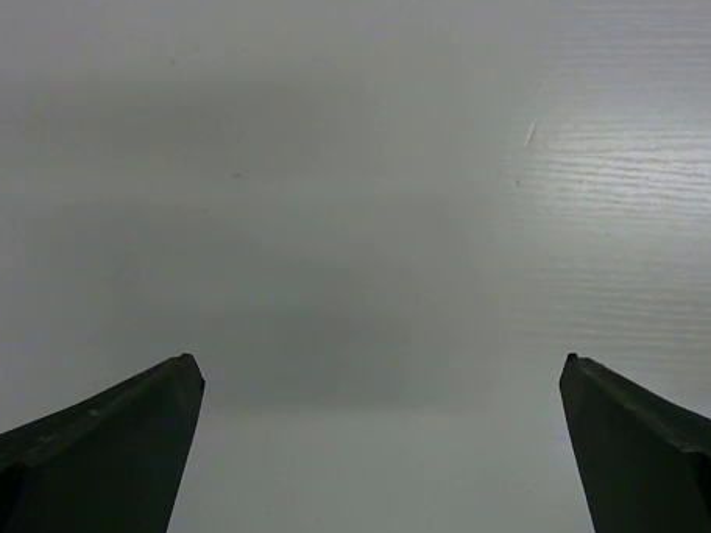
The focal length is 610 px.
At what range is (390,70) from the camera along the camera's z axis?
0.824 ft

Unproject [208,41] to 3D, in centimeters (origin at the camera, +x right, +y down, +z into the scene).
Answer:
(-6.0, -9.2, 25.9)

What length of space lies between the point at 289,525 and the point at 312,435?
0.049 m

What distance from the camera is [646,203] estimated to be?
245 mm

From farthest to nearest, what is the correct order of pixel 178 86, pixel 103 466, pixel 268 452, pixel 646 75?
pixel 268 452
pixel 178 86
pixel 646 75
pixel 103 466

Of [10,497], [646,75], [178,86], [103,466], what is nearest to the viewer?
[10,497]

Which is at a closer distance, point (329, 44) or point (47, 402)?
point (329, 44)

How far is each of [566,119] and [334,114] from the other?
0.312 ft

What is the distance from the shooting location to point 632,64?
0.238m

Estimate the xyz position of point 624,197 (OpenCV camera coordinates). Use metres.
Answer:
(0.112, -0.029, 0.246)

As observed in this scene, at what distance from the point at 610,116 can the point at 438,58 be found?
73mm

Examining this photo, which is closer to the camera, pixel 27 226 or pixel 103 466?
pixel 103 466

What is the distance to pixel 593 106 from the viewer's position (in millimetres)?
242

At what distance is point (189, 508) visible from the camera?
0.973 feet

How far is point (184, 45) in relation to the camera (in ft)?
0.856

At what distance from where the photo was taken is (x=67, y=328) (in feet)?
0.948

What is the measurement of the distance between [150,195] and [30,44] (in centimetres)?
7.8

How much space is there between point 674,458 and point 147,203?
24.1 cm

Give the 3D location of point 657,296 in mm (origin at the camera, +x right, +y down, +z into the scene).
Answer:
(129, 13, 250)

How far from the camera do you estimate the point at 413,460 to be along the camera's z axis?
0.277 meters

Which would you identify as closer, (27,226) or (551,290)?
(551,290)

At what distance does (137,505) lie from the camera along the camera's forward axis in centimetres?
11.6

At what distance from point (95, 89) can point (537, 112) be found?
185 mm
